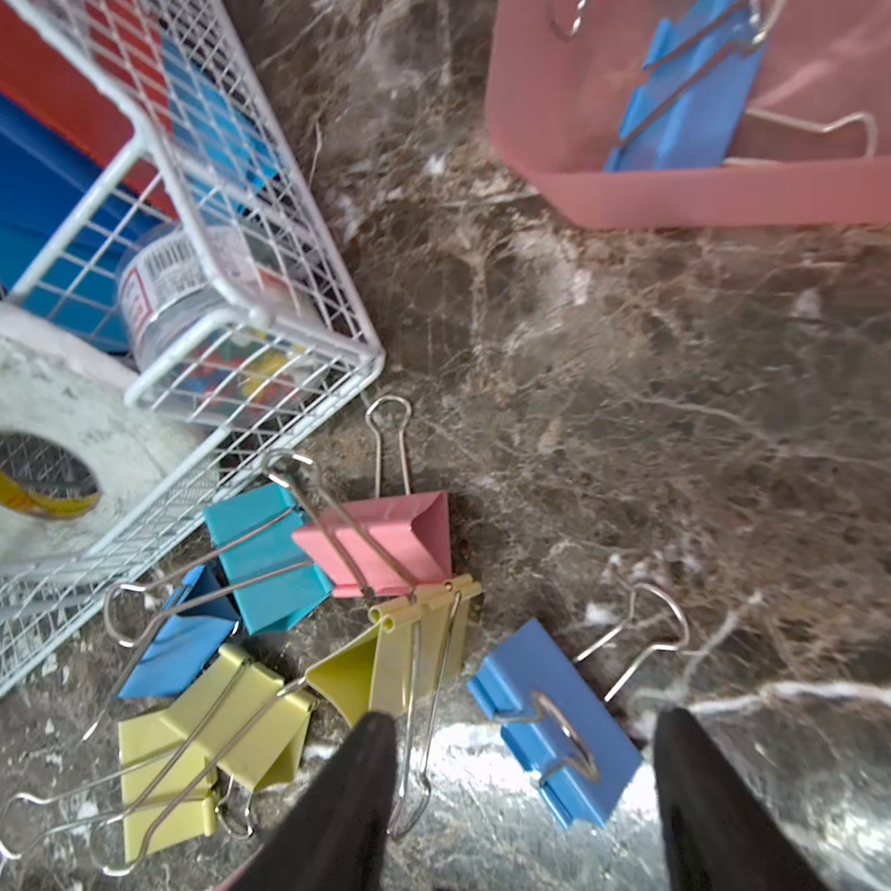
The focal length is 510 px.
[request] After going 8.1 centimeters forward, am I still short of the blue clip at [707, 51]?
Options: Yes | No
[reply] Yes
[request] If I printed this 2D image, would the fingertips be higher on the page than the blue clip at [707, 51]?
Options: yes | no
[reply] no
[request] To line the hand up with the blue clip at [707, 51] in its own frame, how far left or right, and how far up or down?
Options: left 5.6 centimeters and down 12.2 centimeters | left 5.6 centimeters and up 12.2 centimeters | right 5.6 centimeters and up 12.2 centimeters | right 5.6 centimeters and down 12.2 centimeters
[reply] right 5.6 centimeters and up 12.2 centimeters
